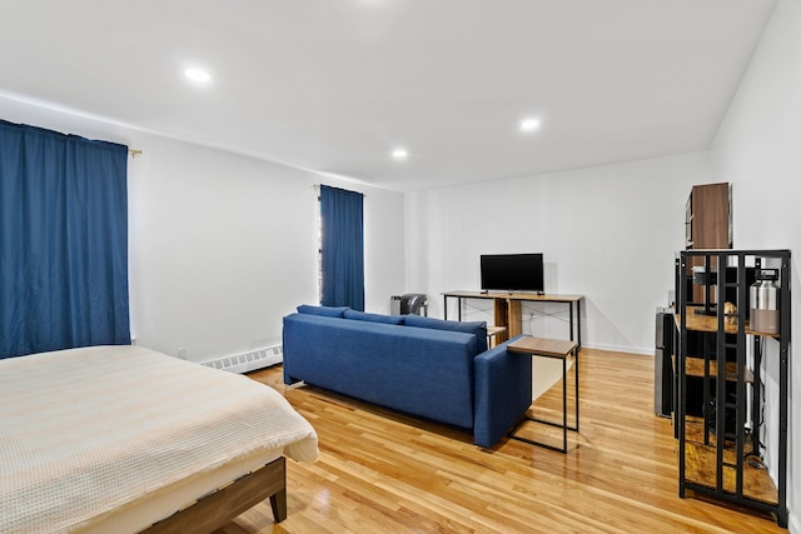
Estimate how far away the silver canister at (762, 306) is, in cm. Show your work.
Edges: (764, 269), (763, 333)
Real span: about 29.8 cm
Span in pixels = sqrt((764 - 763)^2 + (333 - 269)^2) = 64 px
Focal length: about 380 px
Depth = focal length * real span / span in pixels = 380 * 29.8 / 64 = 176.9 cm
